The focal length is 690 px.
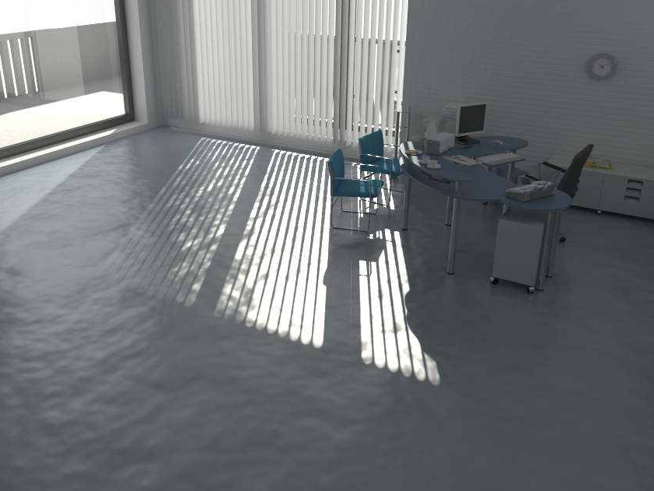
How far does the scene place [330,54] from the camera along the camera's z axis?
29.7ft

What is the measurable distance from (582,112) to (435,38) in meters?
1.90

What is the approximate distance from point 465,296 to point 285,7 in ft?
17.1

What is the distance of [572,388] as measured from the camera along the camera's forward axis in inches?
182

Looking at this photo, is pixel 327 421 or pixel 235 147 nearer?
pixel 327 421

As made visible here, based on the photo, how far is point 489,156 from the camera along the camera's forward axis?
7.08 m

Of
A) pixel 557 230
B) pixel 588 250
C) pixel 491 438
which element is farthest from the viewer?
pixel 588 250

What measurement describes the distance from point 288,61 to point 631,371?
6.77m

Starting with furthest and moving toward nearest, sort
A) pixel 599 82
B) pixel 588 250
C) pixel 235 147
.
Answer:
pixel 235 147, pixel 599 82, pixel 588 250

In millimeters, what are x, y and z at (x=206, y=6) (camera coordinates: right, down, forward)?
(-1712, -3391, 9688)

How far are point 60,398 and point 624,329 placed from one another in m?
4.11

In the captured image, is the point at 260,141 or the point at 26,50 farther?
the point at 260,141

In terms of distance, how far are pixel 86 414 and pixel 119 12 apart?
7.47m

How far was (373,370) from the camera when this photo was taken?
478 cm

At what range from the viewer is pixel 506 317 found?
5488 millimetres

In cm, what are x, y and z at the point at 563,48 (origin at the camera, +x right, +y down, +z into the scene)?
(259, -216, 760)

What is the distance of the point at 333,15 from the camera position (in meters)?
8.90

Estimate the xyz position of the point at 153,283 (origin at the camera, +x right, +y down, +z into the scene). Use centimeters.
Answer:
(-149, 33, 590)

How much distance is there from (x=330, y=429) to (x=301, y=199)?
405 centimetres

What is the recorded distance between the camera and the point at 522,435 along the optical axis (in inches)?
165

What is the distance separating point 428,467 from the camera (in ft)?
12.8

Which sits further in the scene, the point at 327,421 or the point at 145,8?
the point at 145,8

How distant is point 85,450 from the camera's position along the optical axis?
3958 millimetres
